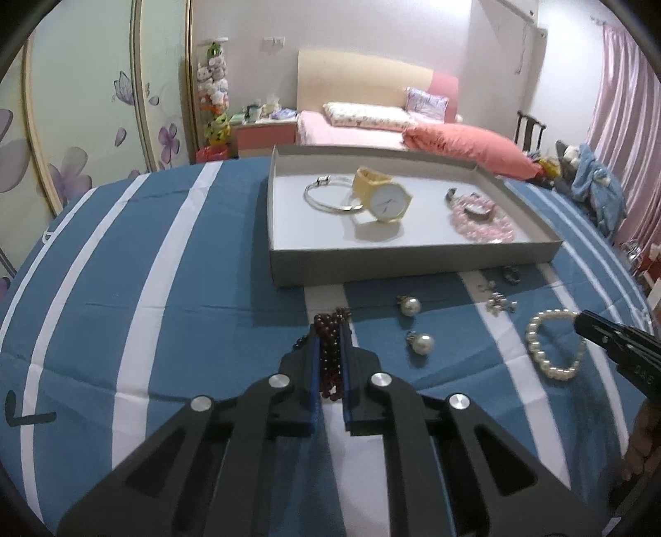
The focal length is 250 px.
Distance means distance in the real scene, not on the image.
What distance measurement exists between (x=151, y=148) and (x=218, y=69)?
0.810m

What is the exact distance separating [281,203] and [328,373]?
186mm

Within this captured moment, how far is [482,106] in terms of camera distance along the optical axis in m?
1.818

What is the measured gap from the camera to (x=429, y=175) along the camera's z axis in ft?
1.072

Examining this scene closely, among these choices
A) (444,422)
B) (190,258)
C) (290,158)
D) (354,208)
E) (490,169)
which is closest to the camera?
(444,422)

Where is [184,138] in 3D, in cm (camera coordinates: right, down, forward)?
(-108.5, -98.2, 149.6)

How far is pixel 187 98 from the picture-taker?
137.9cm

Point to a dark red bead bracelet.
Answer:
[331, 355]

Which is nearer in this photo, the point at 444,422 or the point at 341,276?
the point at 444,422

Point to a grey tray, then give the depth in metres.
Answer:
(413, 264), 0.175 metres

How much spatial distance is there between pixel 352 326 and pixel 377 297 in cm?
3.0

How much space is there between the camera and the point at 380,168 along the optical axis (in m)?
0.314

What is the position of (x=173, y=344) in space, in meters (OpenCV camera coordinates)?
(-0.097, 0.047, 0.132)

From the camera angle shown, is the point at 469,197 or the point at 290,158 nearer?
the point at 469,197

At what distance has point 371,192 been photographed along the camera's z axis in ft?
0.698

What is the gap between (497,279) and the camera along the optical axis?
0.637 ft

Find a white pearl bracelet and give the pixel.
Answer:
(550, 347)

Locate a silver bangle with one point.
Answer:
(326, 196)

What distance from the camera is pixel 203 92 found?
133.8 centimetres

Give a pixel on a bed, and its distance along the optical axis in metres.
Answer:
(344,137), 1.327 metres

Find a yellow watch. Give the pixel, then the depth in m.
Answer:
[386,198], 0.217 m

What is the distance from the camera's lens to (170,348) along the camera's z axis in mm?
130

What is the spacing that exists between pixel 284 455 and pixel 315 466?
1.6cm
